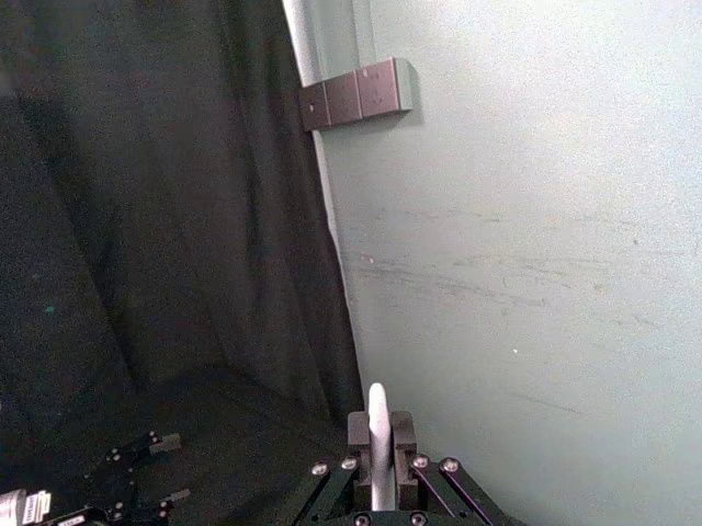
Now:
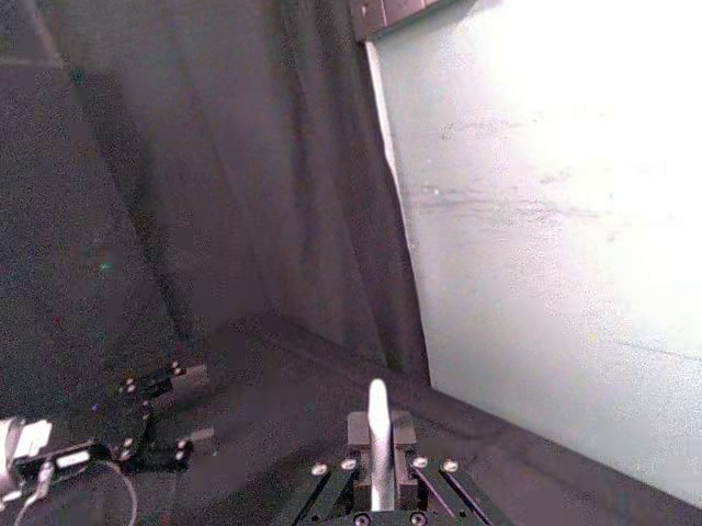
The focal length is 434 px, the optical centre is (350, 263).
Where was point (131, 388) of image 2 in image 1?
[116, 457]
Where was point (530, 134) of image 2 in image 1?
[445, 226]
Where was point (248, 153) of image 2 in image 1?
[206, 222]
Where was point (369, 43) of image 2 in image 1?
[315, 132]
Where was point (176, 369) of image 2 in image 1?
[153, 438]
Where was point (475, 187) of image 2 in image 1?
[403, 261]
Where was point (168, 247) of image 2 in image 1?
[128, 305]
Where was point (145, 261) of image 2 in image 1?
[106, 319]
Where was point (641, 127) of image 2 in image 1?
[522, 234]
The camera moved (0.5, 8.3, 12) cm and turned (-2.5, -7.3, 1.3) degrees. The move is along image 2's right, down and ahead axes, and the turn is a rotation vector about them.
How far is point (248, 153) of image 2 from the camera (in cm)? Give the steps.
Same point in image 1: (206, 222)
Lens distortion: small
Without the rotation = (206, 222) rotated by (2.5, 7.3, -1.3) degrees = (264, 207)
Shift in y = 207 - 153 = 54 px
Pixels from centre = 207 - 263 = -56 px
Depth = (focal length * move down - pixels from centre * move ahead) / shift = (434 * 8.3 - (-56) * 12) / 54 = (3602.2 - (-672)) / 54 = 4274.2 / 54 = 79.2 cm
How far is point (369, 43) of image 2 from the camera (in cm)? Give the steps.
Same point in image 1: (315, 132)
Lens distortion: small
Without the rotation = (315, 132) rotated by (2.5, 7.3, -1.3) degrees = (367, 112)
Shift in y = 112 - 43 = 69 px
Pixels from centre = 112 - 263 = -151 px
Depth = (focal length * move down - pixels from centre * move ahead) / shift = (434 * 8.3 - (-151) * 12) / 69 = (3602.2 - (-1812)) / 69 = 5414.2 / 69 = 78.5 cm
